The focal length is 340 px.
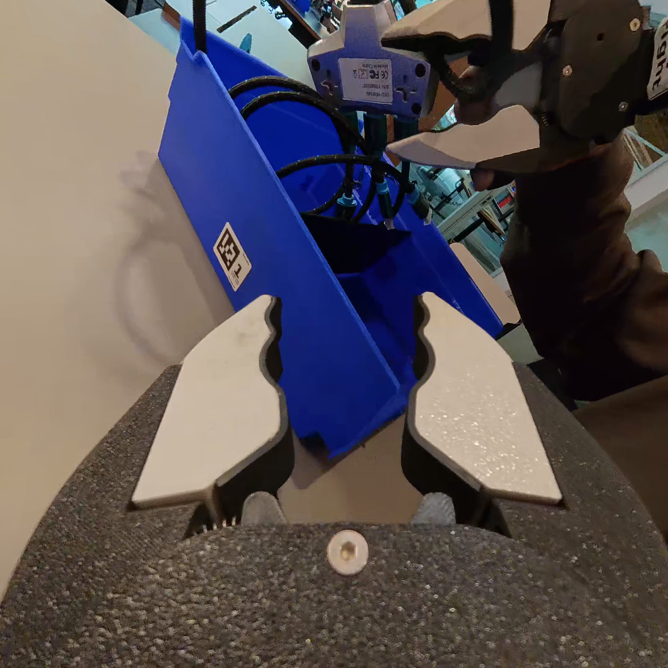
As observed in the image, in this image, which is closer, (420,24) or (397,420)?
(420,24)

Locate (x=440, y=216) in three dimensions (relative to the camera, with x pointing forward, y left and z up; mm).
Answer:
(4618, -1516, 1664)

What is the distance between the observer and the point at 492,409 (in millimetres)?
77

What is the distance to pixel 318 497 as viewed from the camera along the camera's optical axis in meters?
0.225

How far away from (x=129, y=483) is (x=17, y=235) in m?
0.201

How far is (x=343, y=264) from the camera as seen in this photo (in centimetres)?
35.3

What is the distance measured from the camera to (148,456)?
0.070 metres

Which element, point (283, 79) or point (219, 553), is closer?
point (219, 553)

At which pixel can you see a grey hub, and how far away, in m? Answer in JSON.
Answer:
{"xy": [367, 68], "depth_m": 0.200}

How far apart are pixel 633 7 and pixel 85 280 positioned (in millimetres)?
345

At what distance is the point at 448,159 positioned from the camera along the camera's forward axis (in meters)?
0.202

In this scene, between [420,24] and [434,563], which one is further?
[420,24]

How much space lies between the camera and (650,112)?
0.192 meters

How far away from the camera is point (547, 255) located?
0.327m

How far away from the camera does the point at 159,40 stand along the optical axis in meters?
1.130

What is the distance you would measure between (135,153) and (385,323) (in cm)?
28.0

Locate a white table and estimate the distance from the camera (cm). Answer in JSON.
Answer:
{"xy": [34, 138], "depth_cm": 22.7}

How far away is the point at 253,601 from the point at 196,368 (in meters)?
0.058

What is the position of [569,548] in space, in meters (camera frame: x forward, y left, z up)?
(0.053, -0.037, -0.034)
